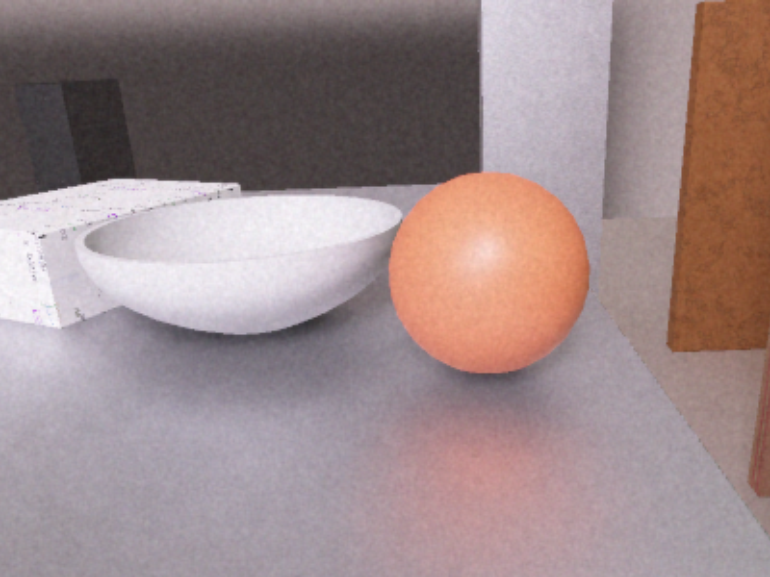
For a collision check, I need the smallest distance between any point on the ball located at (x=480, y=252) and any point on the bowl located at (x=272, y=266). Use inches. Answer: approximately 0.7 inches
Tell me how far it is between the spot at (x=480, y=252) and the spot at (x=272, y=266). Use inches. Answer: approximately 3.1 inches
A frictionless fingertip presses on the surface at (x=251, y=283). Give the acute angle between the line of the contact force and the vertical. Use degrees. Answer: approximately 74 degrees
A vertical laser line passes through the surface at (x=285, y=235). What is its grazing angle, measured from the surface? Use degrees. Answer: approximately 39 degrees
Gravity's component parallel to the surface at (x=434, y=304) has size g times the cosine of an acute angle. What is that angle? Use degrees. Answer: approximately 1 degree
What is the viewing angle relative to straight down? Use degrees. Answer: approximately 73 degrees
